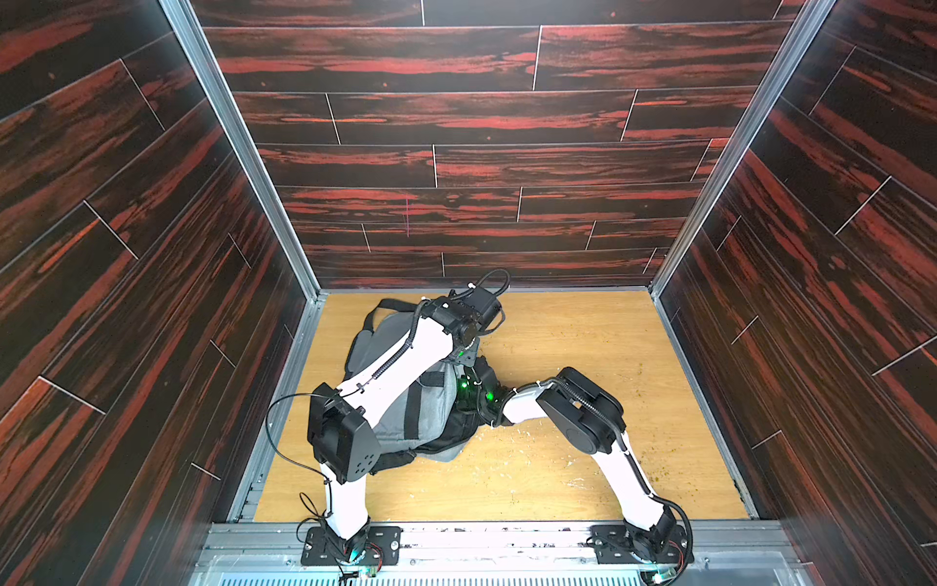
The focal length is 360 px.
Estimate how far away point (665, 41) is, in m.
0.714
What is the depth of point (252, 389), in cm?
93.2
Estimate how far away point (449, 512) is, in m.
0.801
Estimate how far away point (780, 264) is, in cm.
76.2
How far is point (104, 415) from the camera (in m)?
0.545
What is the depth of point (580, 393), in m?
0.615
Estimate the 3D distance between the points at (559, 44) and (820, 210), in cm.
59.5
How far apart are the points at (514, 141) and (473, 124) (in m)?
0.106
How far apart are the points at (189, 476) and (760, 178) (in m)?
1.381
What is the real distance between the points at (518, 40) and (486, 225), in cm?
43.2
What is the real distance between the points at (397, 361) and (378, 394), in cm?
5.6
